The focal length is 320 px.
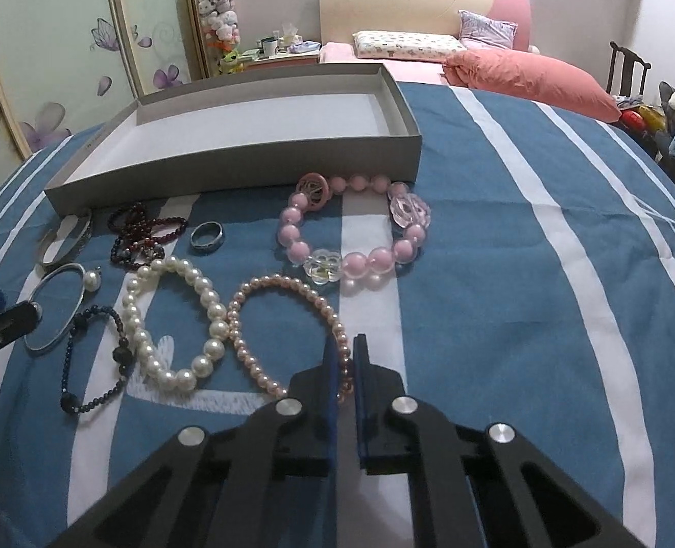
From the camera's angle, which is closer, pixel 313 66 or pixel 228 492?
pixel 228 492

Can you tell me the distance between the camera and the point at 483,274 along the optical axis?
0.493ft

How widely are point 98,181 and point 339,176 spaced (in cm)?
18.7

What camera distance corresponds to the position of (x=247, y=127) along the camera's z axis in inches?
10.46

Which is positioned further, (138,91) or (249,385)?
(138,91)

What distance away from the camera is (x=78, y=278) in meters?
0.161

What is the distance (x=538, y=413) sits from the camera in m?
0.103

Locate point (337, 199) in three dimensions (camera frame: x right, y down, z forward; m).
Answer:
(0.000, -0.046, 0.191)

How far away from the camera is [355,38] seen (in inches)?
59.79

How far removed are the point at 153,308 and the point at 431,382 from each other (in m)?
0.140

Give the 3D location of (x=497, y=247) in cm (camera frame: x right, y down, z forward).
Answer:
(9.0, -1.5, 16.2)

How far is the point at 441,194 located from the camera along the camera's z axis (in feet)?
0.630

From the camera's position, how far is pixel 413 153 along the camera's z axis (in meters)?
0.181

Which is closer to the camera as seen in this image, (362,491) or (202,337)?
(362,491)

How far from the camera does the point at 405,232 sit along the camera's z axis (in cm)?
16.2

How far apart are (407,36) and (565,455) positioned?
2.038m

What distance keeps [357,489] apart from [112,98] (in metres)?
1.628
